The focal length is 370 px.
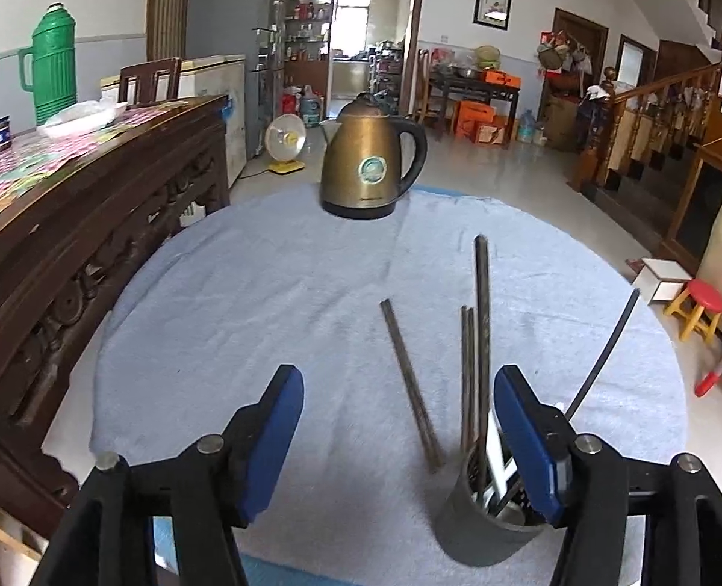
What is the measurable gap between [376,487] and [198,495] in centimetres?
26.7

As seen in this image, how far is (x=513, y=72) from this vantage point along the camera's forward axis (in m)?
3.889

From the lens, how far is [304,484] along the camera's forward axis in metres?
0.291

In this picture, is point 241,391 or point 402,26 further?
point 402,26

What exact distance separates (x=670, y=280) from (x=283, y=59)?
4086mm

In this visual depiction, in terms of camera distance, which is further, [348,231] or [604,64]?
[604,64]

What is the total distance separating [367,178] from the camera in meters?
0.651

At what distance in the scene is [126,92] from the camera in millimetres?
1136

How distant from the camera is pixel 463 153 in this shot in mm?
3421

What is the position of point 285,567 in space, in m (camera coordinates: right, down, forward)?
(-0.065, 0.214, 0.227)

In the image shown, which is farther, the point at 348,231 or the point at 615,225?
the point at 615,225

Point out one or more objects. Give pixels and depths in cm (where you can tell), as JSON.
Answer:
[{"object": "dark carved sideboard", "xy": [35, 237]}, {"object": "cloth-covered round table", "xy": [252, 321], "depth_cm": 45.6}, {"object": "green thermos", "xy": [54, 62]}, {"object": "grey utensil holder", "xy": [477, 526], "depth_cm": 18.6}, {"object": "brass kettle", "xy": [372, 171], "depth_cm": 64.6}]

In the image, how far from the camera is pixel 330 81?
402.5 centimetres

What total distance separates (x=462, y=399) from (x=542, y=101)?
5185 mm

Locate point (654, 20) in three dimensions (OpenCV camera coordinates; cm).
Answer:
(418.8, -399.6, 292.4)

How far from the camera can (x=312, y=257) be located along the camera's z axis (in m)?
0.584

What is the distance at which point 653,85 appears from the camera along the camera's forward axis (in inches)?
81.67

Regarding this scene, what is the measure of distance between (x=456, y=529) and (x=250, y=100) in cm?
293.5
